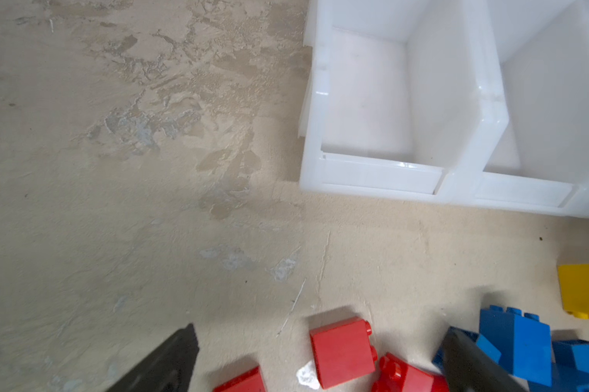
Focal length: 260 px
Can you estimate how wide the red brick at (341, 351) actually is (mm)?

That'd be about 40 millimetres.

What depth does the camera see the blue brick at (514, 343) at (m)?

That's 0.186 metres.

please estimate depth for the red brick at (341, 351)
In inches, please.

Looks like 6.9 inches.

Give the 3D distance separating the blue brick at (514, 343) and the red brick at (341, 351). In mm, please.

It's about 125 millimetres.

